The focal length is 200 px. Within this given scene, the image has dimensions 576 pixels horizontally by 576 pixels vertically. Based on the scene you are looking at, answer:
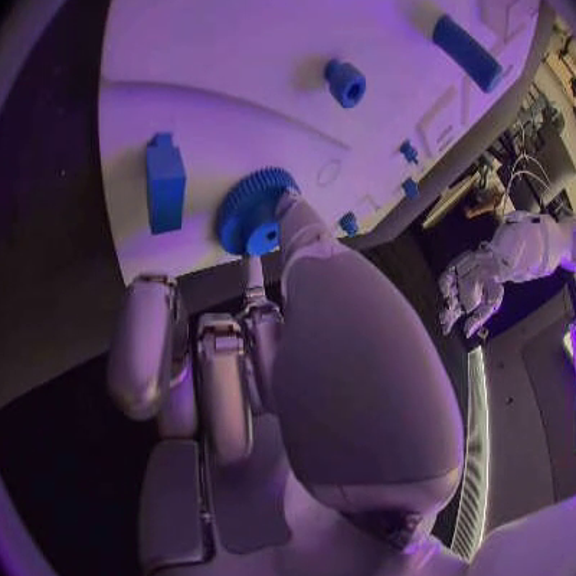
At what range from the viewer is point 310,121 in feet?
0.288

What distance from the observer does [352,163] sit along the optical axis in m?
0.149

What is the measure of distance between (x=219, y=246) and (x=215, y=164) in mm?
65

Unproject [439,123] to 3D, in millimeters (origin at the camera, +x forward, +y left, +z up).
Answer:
(139, -157, 142)

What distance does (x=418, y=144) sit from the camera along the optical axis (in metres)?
0.173

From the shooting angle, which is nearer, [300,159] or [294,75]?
[294,75]

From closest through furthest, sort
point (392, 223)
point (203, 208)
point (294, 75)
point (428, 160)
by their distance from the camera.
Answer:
point (294, 75), point (203, 208), point (428, 160), point (392, 223)

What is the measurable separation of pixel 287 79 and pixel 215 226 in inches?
3.38

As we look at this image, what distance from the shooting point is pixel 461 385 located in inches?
53.77

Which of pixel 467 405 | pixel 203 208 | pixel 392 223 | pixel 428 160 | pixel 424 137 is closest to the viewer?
pixel 203 208

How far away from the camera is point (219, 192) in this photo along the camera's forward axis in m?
0.104

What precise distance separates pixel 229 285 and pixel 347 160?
0.160 meters

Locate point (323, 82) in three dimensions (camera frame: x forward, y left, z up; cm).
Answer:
(7.2, -1.5, 7.7)

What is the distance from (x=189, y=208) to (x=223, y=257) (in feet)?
0.207

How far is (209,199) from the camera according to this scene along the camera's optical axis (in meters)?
0.103

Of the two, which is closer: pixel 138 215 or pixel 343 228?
pixel 138 215

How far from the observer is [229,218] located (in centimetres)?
10.7

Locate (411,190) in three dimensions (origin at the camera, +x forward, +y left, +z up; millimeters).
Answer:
(247, -185, 121)

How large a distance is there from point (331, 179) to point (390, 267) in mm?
1404

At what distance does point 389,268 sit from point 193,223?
4.769ft

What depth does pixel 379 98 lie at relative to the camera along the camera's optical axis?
0.092 meters

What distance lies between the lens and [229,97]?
63 millimetres

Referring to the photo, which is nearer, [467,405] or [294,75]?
[294,75]
